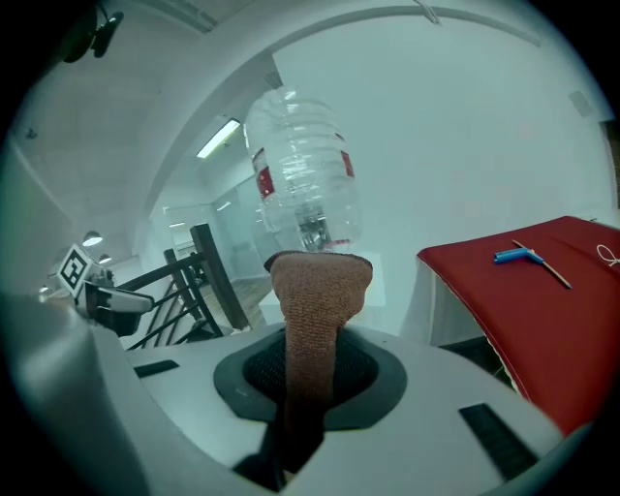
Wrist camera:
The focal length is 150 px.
Next: the surface at (216,328) or the surface at (252,250), which is closer to the camera?
Answer:
the surface at (216,328)
Please tell me the depth of the surface at (246,218) as seen from the camera.
Answer:
322.7 centimeters
What distance is the surface at (316,177) from the camera at?
Answer:
26.6 centimeters
Quick check: how far is the surface at (386,273) from the surface at (216,328)?
Answer:
148.7 centimeters
How far is the surface at (258,255) away from the surface at (246,218)?
Answer:
92.3 centimeters
Give me the depth of the surface at (258,255).
Answer:
343.7 centimeters
Depth to the surface at (386,273), please.
Answer:
63.8 centimeters
Quick one: depth of the surface at (325,269)?
Answer:
9.2 centimeters
